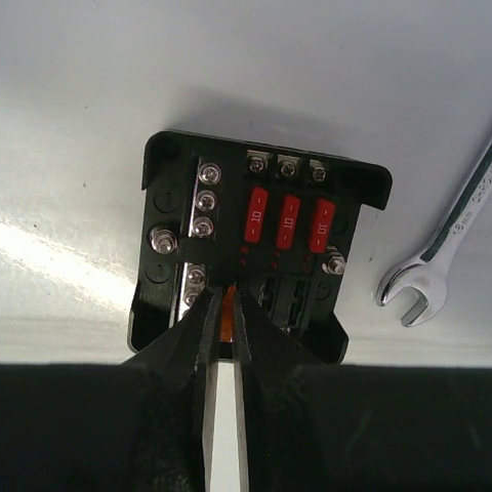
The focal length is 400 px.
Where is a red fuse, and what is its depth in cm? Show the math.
Location: (325, 209)
Endpoints: (315, 252), (326, 200)
Apparent size = √((326 - 315)² + (252 - 200)²) = 53 px
Real size ≈ 2.0 cm
Depth = focal length × real size / apparent size = 400 × 2.0 / 53 = 15.1 cm
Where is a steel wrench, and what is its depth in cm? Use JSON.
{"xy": [422, 272], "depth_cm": 19.0}
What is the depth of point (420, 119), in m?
0.171
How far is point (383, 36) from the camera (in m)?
0.159
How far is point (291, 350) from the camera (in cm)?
8.8
